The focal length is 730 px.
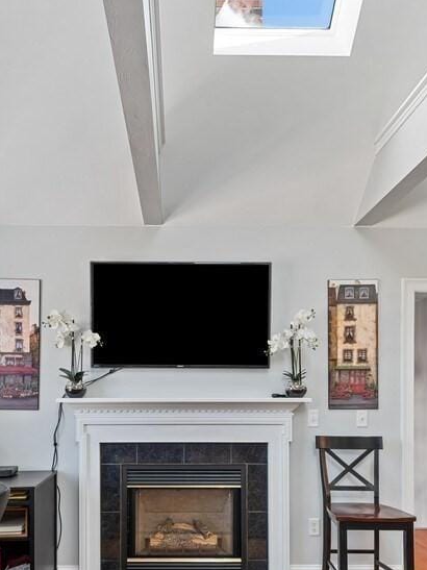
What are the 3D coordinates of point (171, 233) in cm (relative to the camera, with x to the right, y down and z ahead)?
(-28, -34, 490)

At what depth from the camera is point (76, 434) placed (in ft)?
15.4

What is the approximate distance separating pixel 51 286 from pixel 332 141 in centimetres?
203

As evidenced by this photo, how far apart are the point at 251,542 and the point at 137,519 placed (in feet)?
2.45

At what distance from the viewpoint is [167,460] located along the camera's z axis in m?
4.76

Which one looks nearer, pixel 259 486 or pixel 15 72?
pixel 15 72

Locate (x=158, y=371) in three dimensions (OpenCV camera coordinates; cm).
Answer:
(-36, 57, 484)

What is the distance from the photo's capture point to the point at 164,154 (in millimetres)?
4311

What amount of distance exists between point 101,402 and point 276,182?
1.77 metres

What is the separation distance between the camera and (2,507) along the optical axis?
2.87 meters

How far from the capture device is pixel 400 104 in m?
3.92

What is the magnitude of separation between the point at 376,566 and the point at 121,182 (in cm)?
285

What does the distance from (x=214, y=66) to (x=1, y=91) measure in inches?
44.4

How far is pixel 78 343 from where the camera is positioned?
4.79 m

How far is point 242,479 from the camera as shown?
4796mm

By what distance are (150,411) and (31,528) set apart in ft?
3.34

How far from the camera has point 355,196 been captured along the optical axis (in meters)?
4.74

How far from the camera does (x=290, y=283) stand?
494 cm

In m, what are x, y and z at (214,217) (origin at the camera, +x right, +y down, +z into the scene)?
(0.00, -0.45, 4.86)

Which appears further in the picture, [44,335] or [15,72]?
[44,335]
